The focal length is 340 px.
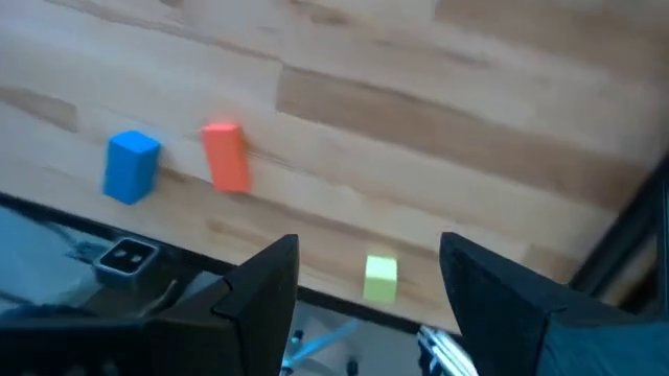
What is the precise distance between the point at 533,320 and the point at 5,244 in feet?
1.754

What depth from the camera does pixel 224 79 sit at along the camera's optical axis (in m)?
0.288

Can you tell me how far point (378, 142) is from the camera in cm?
29.0

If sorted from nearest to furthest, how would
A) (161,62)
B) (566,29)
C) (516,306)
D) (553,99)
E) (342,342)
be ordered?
1. (516,306)
2. (566,29)
3. (553,99)
4. (161,62)
5. (342,342)

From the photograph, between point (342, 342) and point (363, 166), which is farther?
point (342, 342)

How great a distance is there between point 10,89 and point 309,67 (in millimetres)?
299

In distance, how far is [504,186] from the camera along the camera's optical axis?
0.950ft

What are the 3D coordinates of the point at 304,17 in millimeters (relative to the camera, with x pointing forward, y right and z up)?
(257, -27, 131)

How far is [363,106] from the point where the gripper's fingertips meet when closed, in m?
0.191

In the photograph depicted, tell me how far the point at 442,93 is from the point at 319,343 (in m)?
0.316

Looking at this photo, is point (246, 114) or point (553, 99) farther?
point (246, 114)

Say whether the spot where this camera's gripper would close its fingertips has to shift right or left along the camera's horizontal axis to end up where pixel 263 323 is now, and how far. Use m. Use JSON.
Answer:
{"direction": "left", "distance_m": 0.027}

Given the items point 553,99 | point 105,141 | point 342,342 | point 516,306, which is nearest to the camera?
point 516,306

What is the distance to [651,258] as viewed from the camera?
284mm

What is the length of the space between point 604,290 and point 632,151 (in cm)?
12.6

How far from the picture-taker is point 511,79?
0.253 meters

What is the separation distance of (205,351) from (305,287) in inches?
13.34

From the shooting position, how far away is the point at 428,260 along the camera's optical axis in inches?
13.15

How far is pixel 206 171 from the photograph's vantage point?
0.330 meters

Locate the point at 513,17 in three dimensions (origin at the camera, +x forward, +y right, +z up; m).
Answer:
(0.236, 0.122, 0.121)

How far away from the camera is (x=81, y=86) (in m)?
0.311

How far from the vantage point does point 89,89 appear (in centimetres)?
31.1

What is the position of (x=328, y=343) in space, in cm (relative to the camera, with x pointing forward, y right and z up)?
(40.6, -1.3, -18.5)

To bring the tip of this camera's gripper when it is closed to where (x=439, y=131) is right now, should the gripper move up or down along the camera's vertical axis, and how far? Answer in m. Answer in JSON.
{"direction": "up", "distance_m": 0.066}

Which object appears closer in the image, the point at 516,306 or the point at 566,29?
the point at 516,306

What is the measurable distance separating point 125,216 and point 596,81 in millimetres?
455

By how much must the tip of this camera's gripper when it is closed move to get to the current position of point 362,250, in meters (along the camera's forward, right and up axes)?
(0.232, 0.012, -0.043)
